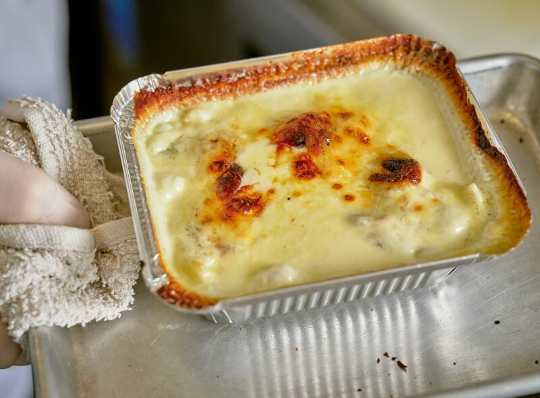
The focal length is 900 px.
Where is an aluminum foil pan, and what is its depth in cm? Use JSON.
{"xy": [279, 295], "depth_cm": 42.7}
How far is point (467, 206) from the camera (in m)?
0.47
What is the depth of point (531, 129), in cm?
56.6
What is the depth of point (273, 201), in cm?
47.4
